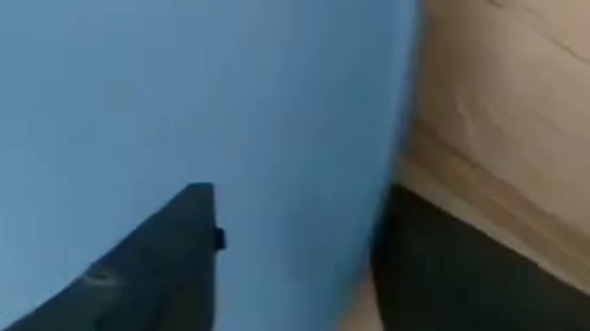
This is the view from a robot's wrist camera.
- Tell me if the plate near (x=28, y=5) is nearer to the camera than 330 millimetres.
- Yes.
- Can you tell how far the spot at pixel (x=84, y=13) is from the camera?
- 13.1 centimetres.
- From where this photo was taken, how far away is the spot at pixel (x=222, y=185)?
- 11.8 centimetres.
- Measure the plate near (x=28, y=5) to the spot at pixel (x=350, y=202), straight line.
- 8.4 centimetres.
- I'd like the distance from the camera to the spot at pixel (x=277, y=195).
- 11.2 centimetres.
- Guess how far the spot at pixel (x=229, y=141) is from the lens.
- 11.6 centimetres.
